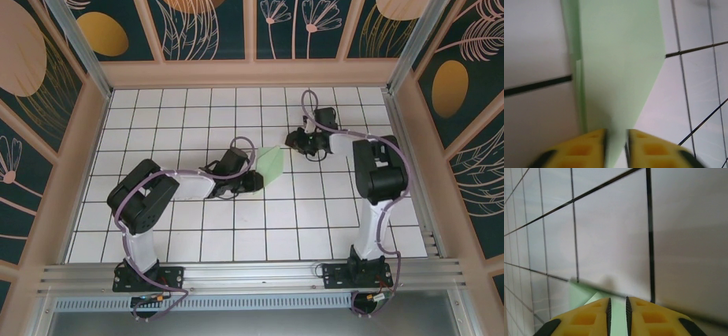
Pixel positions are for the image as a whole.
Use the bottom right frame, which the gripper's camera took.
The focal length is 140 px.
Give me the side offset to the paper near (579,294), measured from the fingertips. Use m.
0.047 meters left
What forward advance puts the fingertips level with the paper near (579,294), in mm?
60 millimeters
